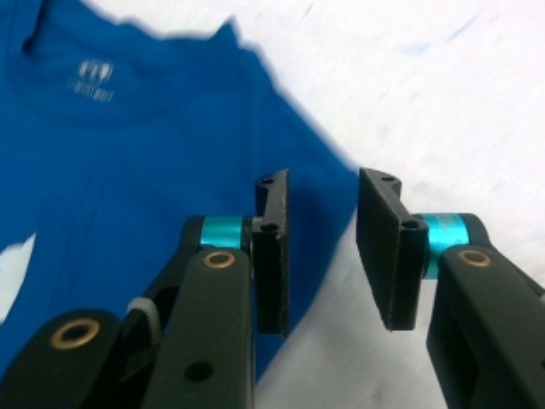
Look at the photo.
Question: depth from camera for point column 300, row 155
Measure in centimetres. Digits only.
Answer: 13.7

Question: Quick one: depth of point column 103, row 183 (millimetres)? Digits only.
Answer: 146

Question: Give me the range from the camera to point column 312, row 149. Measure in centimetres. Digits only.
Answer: 13.9

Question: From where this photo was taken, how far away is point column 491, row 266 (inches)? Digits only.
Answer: 2.6

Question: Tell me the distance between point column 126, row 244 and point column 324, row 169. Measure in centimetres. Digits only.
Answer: 7.3

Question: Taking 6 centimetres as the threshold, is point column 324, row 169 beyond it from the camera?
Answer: yes

